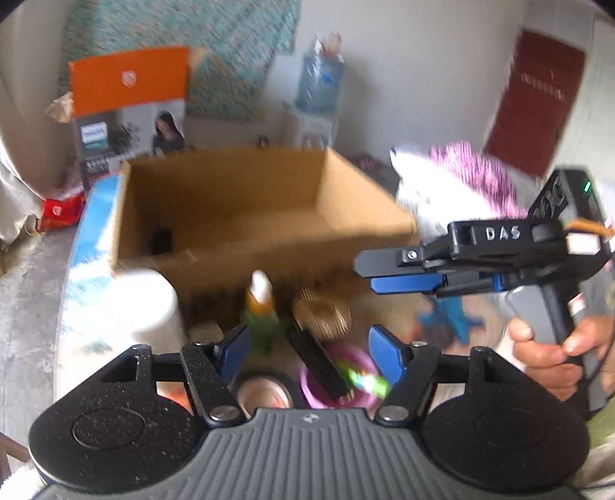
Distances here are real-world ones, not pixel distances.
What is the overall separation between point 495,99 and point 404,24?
148.6 cm

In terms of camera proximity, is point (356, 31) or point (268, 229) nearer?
point (268, 229)

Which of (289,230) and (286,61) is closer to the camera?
(289,230)

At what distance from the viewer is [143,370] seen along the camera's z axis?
0.072 metres

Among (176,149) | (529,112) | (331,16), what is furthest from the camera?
(529,112)

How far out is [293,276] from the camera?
26.7 cm

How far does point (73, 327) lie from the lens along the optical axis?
245 mm

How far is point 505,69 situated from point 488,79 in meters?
0.365

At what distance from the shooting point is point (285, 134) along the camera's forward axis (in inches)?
69.02

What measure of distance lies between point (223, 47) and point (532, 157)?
2.915 meters

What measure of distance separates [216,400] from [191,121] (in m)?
1.827

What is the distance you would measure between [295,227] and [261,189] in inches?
3.38

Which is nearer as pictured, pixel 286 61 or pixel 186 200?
pixel 186 200

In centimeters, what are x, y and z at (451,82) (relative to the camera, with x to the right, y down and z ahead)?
(124.9, -157.6, 194.1)

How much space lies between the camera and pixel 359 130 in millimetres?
1993

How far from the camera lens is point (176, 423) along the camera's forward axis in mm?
53

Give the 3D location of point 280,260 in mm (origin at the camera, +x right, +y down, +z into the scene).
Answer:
(-25, -1, 243)

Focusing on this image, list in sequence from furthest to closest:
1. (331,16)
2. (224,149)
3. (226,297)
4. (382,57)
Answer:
(382,57) > (331,16) > (224,149) > (226,297)

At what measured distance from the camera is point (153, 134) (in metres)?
0.911

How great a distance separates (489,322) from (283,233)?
36.6 centimetres

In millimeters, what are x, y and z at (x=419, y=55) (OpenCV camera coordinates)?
(851, -1600, 1678)

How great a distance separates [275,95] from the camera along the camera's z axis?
160.6cm

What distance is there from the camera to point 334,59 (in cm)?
135.3
